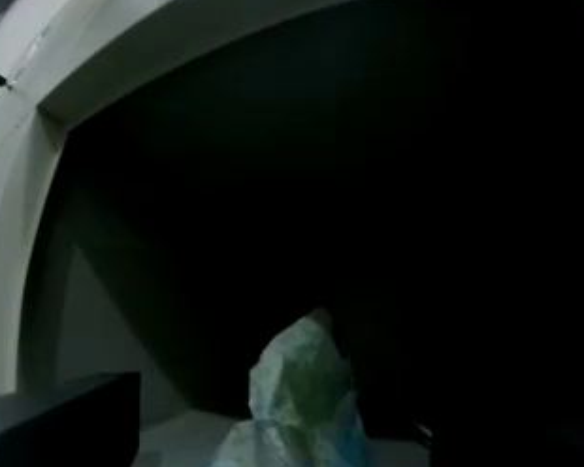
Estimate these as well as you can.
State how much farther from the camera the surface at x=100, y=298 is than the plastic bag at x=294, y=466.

0.096 m, approximately.

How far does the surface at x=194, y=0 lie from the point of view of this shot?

0.090 m.

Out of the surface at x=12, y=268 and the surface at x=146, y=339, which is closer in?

It's the surface at x=12, y=268.

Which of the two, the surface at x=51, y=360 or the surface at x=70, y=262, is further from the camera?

That's the surface at x=70, y=262.

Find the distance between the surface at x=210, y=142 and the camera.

Its depth is about 0.160 m.

